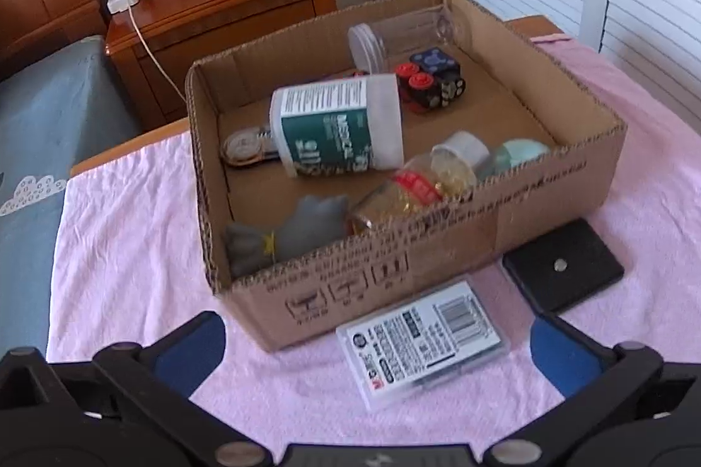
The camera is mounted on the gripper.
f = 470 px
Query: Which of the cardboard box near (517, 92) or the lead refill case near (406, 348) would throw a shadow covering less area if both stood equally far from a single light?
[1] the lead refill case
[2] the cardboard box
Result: [1]
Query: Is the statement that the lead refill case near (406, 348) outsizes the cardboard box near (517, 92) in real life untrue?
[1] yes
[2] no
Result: [1]
